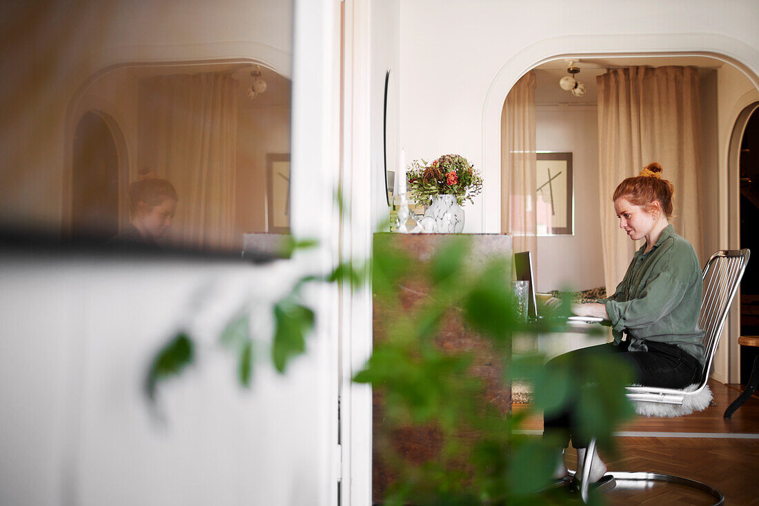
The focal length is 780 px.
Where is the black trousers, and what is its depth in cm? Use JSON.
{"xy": [644, 369], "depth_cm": 265.9}
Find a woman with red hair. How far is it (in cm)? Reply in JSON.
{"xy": [644, 309], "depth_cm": 267.3}
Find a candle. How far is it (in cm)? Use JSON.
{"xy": [402, 191], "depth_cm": 277.4}
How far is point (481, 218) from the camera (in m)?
3.898
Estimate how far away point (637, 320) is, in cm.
268.2
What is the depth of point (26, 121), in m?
1.063
